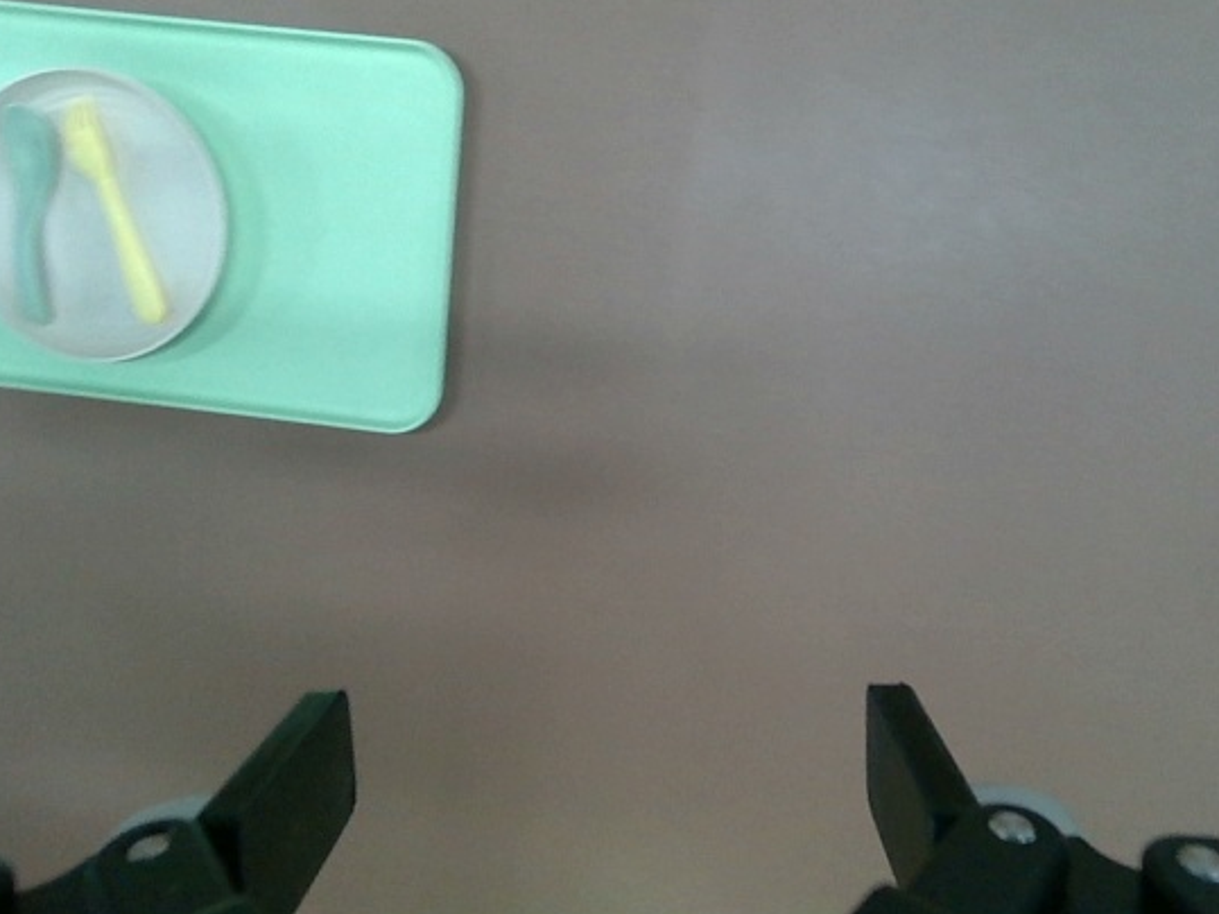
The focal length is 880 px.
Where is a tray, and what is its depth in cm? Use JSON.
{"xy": [329, 130], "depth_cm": 59.2}
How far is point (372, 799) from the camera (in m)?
0.668
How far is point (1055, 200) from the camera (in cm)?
56.6
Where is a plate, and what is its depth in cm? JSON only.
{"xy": [168, 175], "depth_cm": 60.3}
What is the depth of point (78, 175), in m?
0.603
